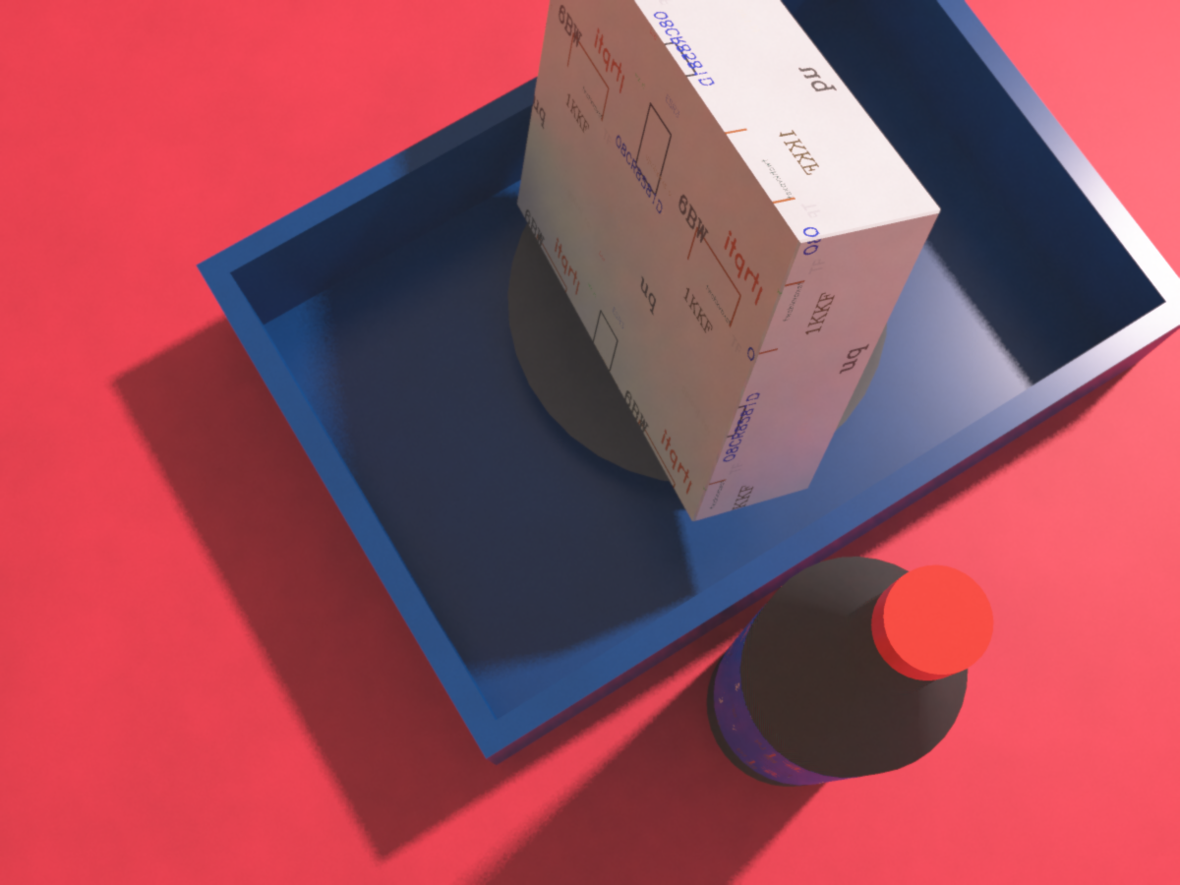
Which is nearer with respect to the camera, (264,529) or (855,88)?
(264,529)

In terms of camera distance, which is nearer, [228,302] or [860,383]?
[228,302]

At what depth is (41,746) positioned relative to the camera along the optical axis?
67.6cm

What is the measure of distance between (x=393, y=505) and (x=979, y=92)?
0.35 m

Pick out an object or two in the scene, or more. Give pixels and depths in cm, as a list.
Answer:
- box [718, 230]: 53.0 cm

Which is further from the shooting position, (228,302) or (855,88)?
(855,88)

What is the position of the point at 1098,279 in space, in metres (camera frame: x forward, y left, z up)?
(0.699, -0.248, 0.079)

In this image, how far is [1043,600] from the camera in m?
0.70

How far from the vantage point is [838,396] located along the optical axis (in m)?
0.58

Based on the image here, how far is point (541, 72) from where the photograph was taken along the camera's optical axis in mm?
646

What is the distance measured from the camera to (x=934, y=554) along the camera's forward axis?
702 mm

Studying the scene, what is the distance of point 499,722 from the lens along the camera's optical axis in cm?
60.7

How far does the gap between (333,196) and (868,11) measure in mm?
305

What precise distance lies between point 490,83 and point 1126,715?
0.45m

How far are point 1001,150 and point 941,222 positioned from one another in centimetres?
4.8

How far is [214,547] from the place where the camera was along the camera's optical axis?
70.1 cm

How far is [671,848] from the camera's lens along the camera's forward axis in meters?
0.67

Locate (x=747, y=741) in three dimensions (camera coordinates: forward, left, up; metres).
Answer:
(0.577, -0.063, -0.120)
